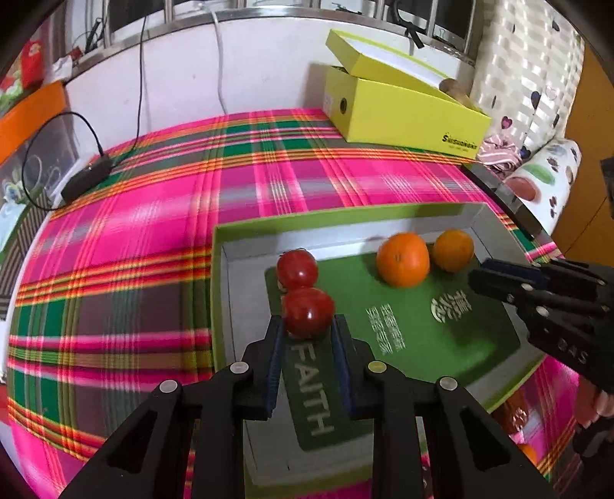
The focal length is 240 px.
Depth from the camera, the yellow shoebox as reference: is the green-rimmed tray seen at 433,329 farther or closer?
Answer:
Closer.
The red tomato seen at 307,311 stays where it is. Does the round orange seen at 401,260 need to be moved left or right to reach it?
Answer:
Left.
From the camera's point of view, does the red tomato seen at 307,311 need to move closer or farther to get to the yellow shoebox?
Answer:
Farther.
For a robot that picked up the green-rimmed tray seen at 433,329, which way would it carry it to reach the red tomato seen at 307,311, left or right in the frame?
Answer:
Left.
Toward the yellow shoebox in the image: is the green-rimmed tray seen at 433,329 moved up or down?
Answer:
Up.
With the round orange seen at 401,260 as the destination, does the yellow shoebox travel closer to the camera or farther from the camera?
Answer:
Closer.
Toward the yellow shoebox in the image: is the red tomato seen at 307,311 moved up or down?
Answer:
Up.
